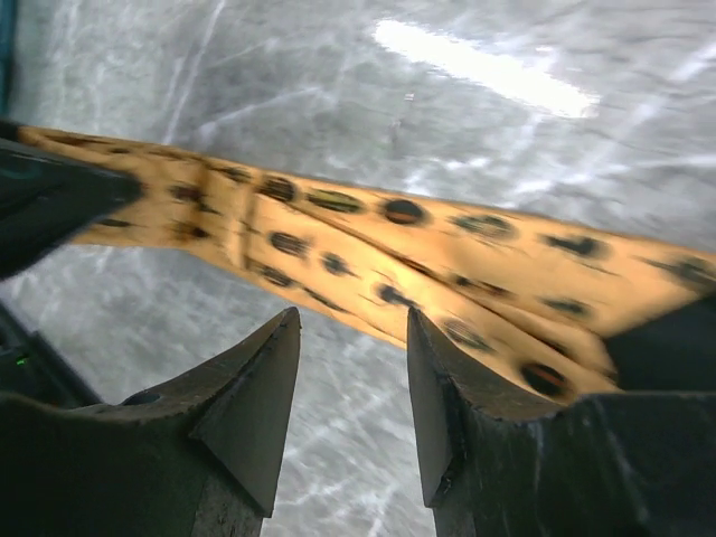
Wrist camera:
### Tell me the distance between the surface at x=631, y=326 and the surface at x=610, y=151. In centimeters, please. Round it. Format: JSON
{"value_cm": 6}

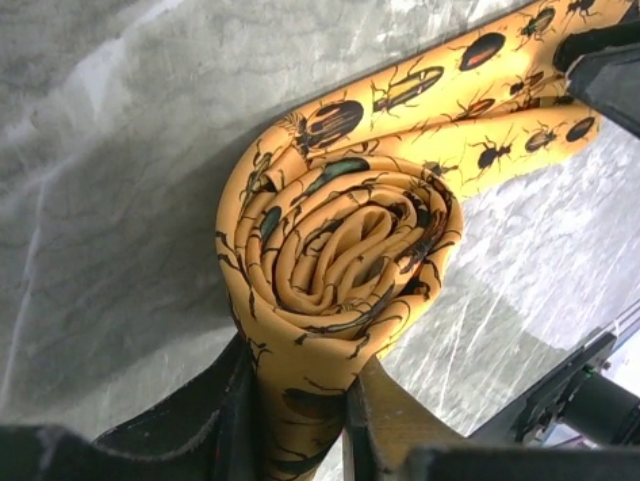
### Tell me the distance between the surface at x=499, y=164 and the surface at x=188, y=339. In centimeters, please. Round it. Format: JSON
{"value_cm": 14}

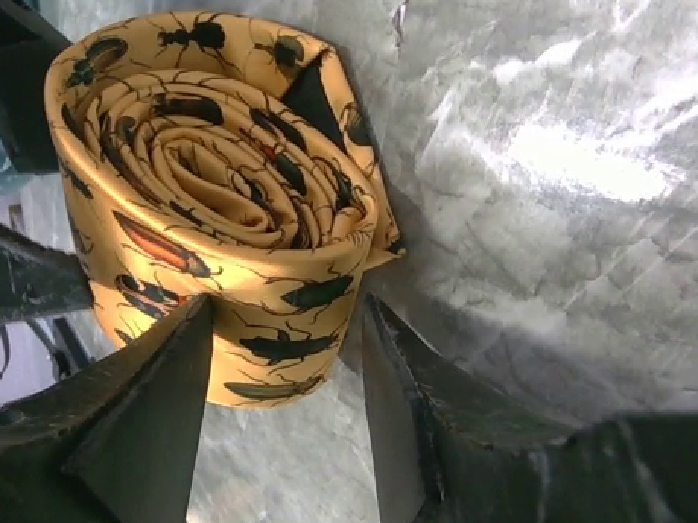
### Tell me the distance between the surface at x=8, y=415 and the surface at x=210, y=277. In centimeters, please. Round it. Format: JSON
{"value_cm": 6}

